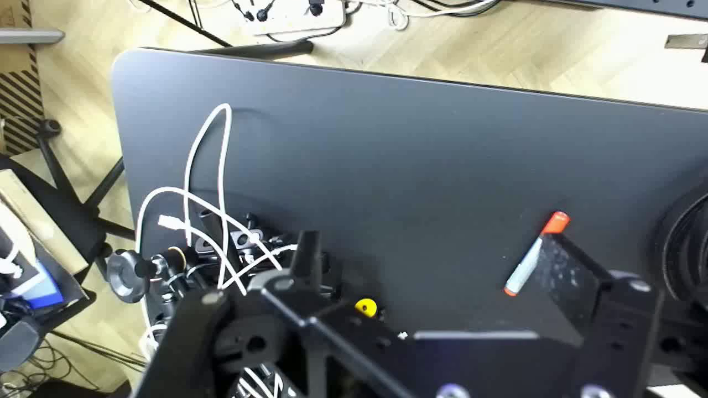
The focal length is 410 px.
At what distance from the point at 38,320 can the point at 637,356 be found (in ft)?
5.169

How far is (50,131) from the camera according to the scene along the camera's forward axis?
182.5 cm

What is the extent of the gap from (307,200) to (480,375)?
0.507m

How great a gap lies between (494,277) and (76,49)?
192.6 cm

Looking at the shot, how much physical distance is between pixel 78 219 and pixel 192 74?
111.5 cm

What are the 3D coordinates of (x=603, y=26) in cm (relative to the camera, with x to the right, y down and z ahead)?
(72.0, -50.7, 118.2)

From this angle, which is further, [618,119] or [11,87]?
[11,87]

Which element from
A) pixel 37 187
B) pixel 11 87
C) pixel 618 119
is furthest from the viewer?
pixel 11 87

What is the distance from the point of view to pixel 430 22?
1290 mm

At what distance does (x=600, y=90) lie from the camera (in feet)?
4.081

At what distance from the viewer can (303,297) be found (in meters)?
0.110

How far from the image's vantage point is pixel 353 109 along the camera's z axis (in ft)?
1.689

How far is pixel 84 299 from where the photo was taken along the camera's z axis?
134.3 cm

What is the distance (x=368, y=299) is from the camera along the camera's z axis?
1.948 feet

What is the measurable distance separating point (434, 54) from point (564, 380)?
136.0 cm

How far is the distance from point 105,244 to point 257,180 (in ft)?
4.206

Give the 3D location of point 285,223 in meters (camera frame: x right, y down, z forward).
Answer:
(-0.105, 0.034, 0.605)

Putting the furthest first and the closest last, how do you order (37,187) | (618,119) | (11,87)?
(11,87) → (37,187) → (618,119)

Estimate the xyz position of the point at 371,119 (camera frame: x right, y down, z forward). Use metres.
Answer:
(0.020, -0.104, 0.513)

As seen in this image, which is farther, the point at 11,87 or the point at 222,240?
the point at 11,87

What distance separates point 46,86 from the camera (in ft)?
5.909

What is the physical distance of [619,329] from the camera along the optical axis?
90mm
